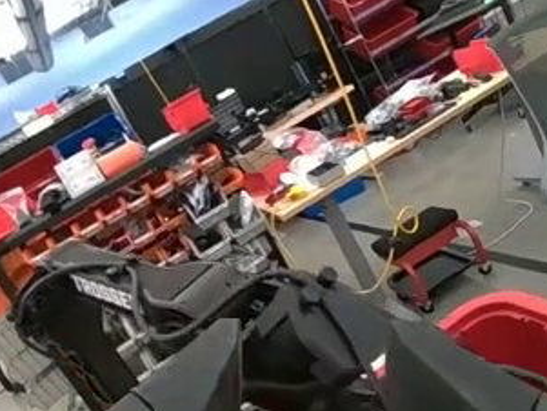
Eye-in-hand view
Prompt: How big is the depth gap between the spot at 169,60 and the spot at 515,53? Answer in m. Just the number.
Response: 2.49

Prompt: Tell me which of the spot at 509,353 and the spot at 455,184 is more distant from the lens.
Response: spot at 455,184

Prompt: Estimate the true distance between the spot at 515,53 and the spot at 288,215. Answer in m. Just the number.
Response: 1.06

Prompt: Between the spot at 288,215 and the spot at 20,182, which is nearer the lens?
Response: spot at 288,215

